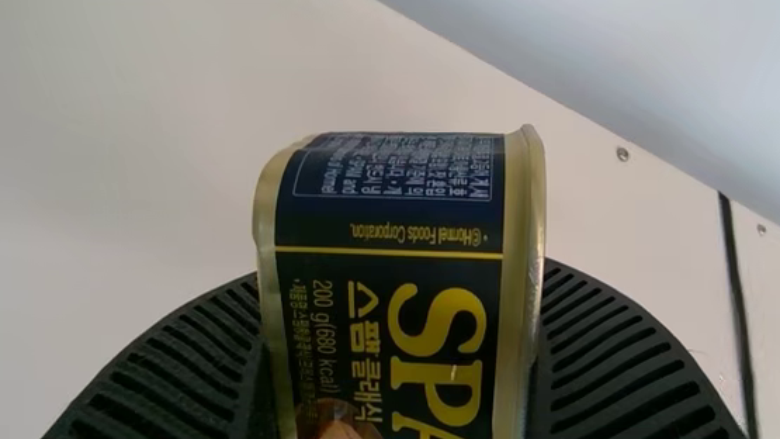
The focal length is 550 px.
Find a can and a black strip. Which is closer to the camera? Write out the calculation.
Can: at (401, 239), depth ≈ 9.0 cm
Black strip: at (741, 327), depth ≈ 52.9 cm
Depths: 9.0 < 52.9
Answer: can
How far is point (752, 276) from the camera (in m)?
0.568
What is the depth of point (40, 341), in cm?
21.2
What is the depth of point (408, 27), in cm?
36.8
